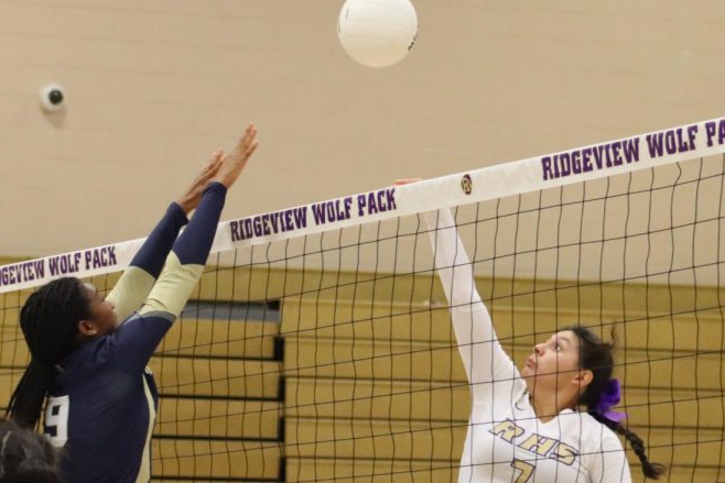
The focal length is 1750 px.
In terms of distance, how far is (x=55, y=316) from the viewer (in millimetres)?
5684

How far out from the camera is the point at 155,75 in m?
13.7

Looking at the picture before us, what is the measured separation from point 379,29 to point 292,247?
573 cm

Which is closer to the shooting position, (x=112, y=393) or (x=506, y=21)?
(x=112, y=393)

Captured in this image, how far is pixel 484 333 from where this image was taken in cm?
615

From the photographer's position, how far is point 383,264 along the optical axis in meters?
13.8

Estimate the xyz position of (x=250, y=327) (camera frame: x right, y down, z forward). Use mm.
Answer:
(-828, 636, 12972)

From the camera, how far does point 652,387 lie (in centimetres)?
1327

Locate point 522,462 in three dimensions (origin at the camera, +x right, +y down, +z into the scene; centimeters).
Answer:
(56, 77, 606)

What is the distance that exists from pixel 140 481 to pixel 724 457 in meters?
8.34

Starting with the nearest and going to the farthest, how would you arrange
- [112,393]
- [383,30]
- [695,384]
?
[112,393]
[383,30]
[695,384]

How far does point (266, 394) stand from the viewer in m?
12.7

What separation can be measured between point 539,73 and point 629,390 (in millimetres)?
2979

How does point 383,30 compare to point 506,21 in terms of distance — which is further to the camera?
point 506,21

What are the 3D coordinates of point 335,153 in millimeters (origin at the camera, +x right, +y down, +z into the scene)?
(-218, -712, 14107)

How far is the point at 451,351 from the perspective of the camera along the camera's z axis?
42.8ft

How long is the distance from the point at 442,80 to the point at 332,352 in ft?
9.31

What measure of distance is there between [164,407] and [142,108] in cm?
258

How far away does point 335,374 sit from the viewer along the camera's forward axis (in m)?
12.4

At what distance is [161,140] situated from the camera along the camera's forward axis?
13689 millimetres

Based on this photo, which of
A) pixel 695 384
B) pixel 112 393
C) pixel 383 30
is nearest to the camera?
pixel 112 393

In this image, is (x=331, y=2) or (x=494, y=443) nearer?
(x=494, y=443)

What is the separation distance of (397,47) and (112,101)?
653 centimetres
